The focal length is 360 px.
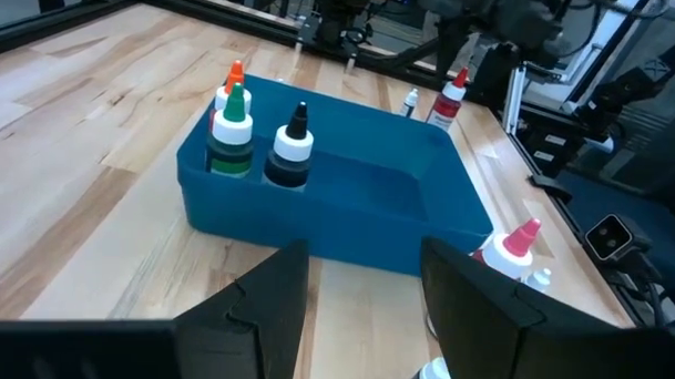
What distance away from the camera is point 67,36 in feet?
1.609

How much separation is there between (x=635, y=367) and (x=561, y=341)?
0.036 ft

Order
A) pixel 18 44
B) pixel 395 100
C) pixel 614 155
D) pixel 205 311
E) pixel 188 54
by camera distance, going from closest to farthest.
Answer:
1. pixel 205 311
2. pixel 18 44
3. pixel 188 54
4. pixel 395 100
5. pixel 614 155

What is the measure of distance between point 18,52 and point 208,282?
1.325 ft

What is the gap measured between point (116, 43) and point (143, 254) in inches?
15.92

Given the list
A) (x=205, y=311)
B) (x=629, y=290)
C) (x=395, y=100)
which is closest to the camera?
(x=205, y=311)

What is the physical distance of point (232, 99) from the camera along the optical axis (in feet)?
0.796

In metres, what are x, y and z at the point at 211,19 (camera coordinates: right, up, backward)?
(-0.247, 0.332, -0.697)

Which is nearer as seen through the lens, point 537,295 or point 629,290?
point 537,295

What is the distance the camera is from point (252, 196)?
0.852ft

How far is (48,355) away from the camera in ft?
0.113

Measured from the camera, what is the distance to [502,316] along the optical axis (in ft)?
0.206

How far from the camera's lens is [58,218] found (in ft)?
0.868

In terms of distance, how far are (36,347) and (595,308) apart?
446mm

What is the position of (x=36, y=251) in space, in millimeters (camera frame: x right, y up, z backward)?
(-206, -42, -241)

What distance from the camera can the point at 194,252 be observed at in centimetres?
27.6

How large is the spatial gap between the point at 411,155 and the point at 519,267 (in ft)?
0.792

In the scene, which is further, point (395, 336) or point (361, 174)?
point (361, 174)

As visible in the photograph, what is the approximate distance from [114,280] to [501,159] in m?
0.548

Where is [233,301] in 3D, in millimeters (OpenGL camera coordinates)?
(-19, -21, -66)

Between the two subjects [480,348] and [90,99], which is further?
[90,99]

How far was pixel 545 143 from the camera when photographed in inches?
31.52

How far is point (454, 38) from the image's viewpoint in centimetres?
42.3
